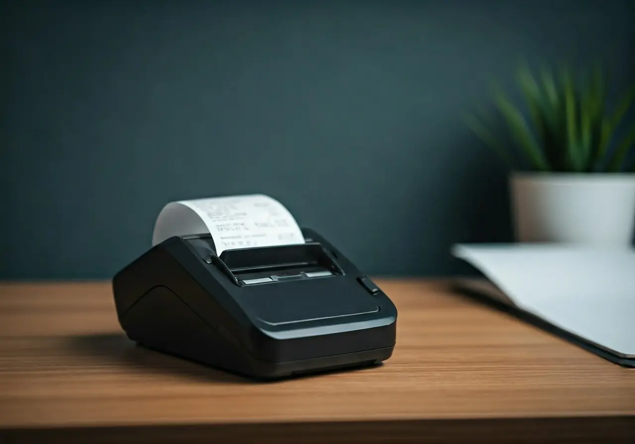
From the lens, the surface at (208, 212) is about 31.8 inches away.
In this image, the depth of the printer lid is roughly 29.8 inches.
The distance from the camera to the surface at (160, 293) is 30.7 inches.
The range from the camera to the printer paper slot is 31.8 inches.
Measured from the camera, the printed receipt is 31.7 inches away.
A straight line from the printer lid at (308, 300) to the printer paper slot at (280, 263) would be 2.4 inches long.
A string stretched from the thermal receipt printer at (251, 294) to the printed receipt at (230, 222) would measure 3.1 inches.
